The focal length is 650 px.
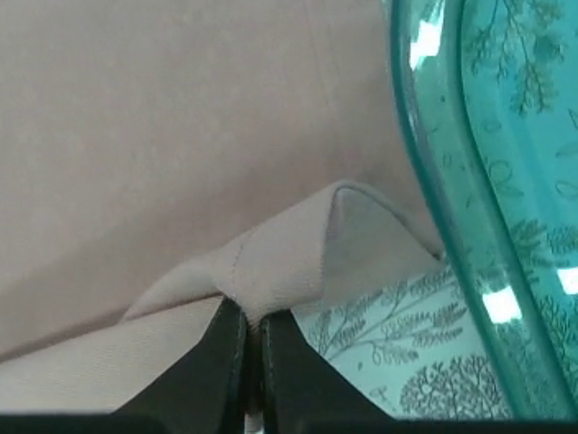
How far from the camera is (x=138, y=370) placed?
20.4 centimetres

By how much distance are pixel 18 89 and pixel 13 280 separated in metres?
0.073

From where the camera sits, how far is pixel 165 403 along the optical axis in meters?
0.082

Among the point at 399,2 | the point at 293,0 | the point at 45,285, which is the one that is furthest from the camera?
the point at 45,285

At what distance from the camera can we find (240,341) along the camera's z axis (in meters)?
0.110

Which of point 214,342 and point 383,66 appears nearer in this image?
point 214,342

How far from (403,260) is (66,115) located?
0.435 ft

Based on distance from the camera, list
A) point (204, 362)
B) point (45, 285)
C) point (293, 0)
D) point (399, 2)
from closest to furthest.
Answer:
point (204, 362) → point (399, 2) → point (293, 0) → point (45, 285)

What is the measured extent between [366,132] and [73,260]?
0.120 metres

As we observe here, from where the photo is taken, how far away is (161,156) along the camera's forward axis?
0.234 m

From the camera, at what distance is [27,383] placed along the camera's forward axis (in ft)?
0.725

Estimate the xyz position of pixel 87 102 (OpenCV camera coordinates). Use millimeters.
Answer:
(-74, -42, 233)

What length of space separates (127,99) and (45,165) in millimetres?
40

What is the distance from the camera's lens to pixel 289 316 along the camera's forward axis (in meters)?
0.125

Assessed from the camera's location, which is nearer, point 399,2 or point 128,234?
point 399,2

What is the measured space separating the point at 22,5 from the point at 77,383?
13.6 cm

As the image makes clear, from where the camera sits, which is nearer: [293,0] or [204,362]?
[204,362]

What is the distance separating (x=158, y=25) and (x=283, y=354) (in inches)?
6.32

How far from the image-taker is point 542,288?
23.0 cm

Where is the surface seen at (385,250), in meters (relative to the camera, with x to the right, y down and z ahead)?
(0.032, 0.011, 0.219)

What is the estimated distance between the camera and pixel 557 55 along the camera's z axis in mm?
219

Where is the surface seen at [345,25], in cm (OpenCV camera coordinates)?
(1.9, -6.6, 22.3)

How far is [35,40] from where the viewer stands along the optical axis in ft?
0.760
